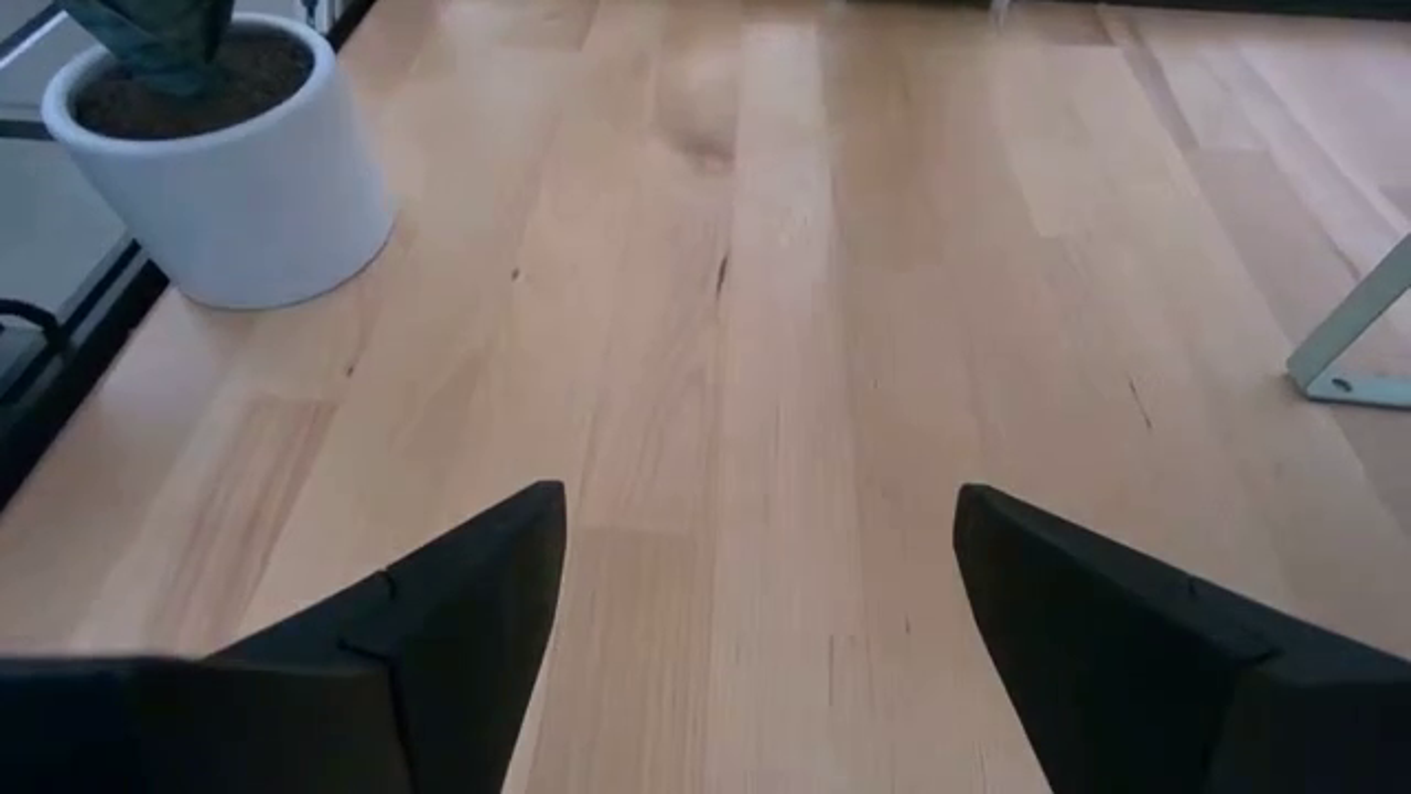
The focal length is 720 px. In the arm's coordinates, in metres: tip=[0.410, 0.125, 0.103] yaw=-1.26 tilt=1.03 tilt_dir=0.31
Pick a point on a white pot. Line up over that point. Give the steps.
White pot: pixel (223, 166)
Where the gripper would land: (735, 720)
Error right in the image: about -0.174 m
Error up in the image: about 0.156 m
Image right, in the arm's axes = (cos(yaw), sin(yaw)) = (cos(-1.26), sin(-1.26)) = (0.306, -0.952)
Image up, in the arm's axes = (-sin(yaw), cos(yaw)) = (0.952, 0.306)
Move = error right * image right + error up * image up = -0.174 * (0.306, -0.952) + 0.156 * (0.952, 0.306) = (0.095, 0.213) m
Target = tip + move = (0.410, 0.125) + (0.095, 0.213) = (0.505, 0.338) m
Length of the move = sqrt(0.095^2 + 0.213^2) = 0.233 m
Lined up to begin with (within 0.02 m)? 0.233 >= 0.02, so no
